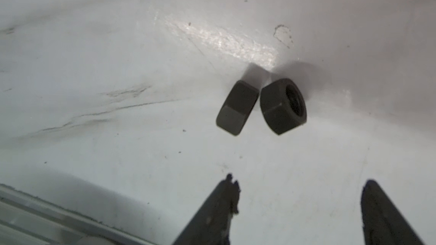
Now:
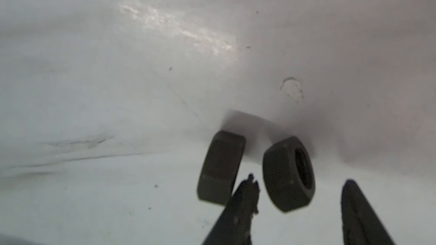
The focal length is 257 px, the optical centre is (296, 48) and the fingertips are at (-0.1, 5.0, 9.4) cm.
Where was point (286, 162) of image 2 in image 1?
[277, 92]
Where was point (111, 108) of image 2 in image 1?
[149, 60]
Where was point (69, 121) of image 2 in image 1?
[119, 73]
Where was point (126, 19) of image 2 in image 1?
out of view
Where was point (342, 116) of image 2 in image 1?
[327, 58]
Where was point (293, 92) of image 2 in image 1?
[284, 38]
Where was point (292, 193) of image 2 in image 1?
[282, 114]
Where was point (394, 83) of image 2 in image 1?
[367, 24]
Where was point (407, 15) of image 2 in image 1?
out of view
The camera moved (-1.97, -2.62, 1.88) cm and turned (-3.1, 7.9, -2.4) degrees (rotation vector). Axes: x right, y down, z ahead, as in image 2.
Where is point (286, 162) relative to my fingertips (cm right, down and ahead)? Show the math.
Match in image 1: (277, 92)
Lens distortion: small
Corrected for the turn = (277, 92) rotated by (3.1, -7.9, 2.4) degrees = (239, 77)
Disparity in y = 77 - 162 = -85 px
Pixels from centre = 77 - 48 = 29 px
Depth = (focal length * move down - pixels from centre * move ahead) / disparity = (257 * (-2.62) - 29 * 1.88) / (-85) = (-673.34 - 54.52) / (-85) = -727.86 / (-85) = 8.6 cm
Right of the camera ≈ -0.3 cm
Down from the camera ≈ 3.6 cm
From the fingertips = (right, down, depth) - fingertips = (-0.3, 3.6, 8.6) - (-0.1, 5.0, 9.4) = (-0.2, -1.4, -0.8) cm
Between the fingers? maybe
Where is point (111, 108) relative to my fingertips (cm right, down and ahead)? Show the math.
Match in image 1: (149, 60)
Lens distortion: small
Corrected for the turn = (149, 60) rotated by (3.1, -7.9, 2.4) degrees = (98, 39)
Disparity in y = 39 - 108 = -69 px
Pixels from centre = 39 - 48 = -9 px
Depth = (focal length * move down - pixels from centre * move ahead) / disparity = (257 * (-2.62) - (-9) * 1.88) / (-69) = (-673.34 - (-16.92)) / (-69) = -656.42 / (-69) = 9.5 cm
Right of the camera = (x - centre x) * depth / focal length = (111 - 296) * 9.5 / 257 = -6.8 cm
Down from the camera = (y - centre y) * depth / focal length = (108 - 48) * 9.5 / 257 = 2.2 cm
From the fingertips = (right, down, depth) - fingertips = (-6.8, 2.2, 9.5) - (-0.1, 5.0, 9.4) = (-6.7, -2.8, 0.1) cm
Between the fingers? no
